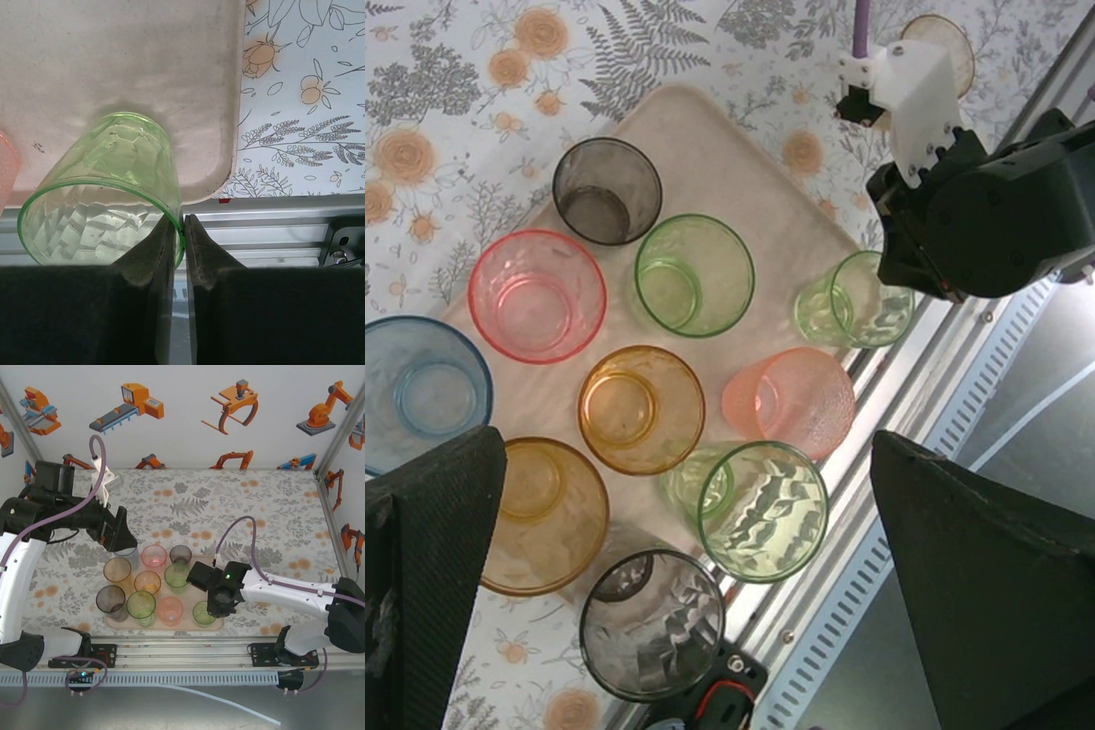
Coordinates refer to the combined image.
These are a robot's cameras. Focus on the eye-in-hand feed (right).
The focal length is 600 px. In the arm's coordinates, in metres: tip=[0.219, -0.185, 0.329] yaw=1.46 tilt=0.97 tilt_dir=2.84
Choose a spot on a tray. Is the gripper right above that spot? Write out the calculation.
Tray: pixel (785, 205)
Going straight down, the gripper lands at: (588, 422)
Gap right in the picture: about 0.175 m
Gap up in the picture: about 0.185 m
Picture right, in the arm's axes = (cos(yaw), sin(yaw)) = (cos(1.46), sin(1.46)) = (0.111, 0.994)
Picture up, in the arm's axes = (-sin(yaw), cos(yaw)) = (-0.994, 0.111)
Move = gap right * picture right + gap up * picture up = 0.175 * (0.111, 0.994) + 0.185 * (-0.994, 0.111) = (-0.164, 0.194) m
Goal = tip + move = (0.219, -0.185) + (-0.164, 0.194) = (0.055, 0.009) m
Length of the move = sqrt((-0.164)^2 + 0.194^2) = 0.254 m
Lined up (within 0.02 m)? 0.254 >= 0.02, so no
